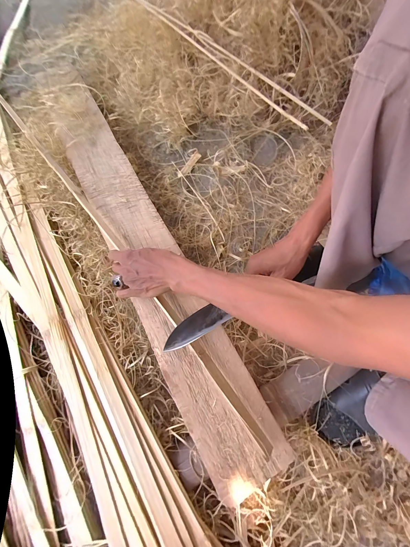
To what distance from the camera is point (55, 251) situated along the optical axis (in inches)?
19.67

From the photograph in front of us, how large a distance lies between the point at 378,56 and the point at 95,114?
662 millimetres

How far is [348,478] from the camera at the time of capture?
42.1cm

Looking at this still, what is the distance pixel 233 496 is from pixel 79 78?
1.002m

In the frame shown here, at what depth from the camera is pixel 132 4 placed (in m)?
0.630

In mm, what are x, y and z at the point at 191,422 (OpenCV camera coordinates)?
(-21, 230, 369)

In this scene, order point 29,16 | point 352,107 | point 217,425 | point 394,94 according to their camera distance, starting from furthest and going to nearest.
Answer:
point 29,16
point 217,425
point 352,107
point 394,94

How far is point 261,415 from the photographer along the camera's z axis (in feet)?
1.209

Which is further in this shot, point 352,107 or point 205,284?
point 205,284

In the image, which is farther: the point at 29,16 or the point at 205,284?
the point at 29,16

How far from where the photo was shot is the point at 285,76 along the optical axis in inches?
22.74

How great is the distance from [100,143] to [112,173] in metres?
0.096

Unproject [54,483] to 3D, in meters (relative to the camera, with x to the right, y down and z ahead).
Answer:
(-0.267, 0.372, 0.424)

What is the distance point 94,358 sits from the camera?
0.437m

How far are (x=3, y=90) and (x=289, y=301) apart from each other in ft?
3.249

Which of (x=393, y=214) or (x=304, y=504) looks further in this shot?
(x=304, y=504)

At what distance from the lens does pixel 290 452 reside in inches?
13.82

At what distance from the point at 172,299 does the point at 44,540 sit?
1.439 feet

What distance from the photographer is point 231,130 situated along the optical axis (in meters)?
0.663

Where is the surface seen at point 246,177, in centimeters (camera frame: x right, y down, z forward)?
(10.6, -24.4, 60.6)

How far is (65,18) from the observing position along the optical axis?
0.878 m

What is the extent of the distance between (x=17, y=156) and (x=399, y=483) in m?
1.011

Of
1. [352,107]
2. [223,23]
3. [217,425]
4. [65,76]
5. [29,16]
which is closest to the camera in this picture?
[352,107]
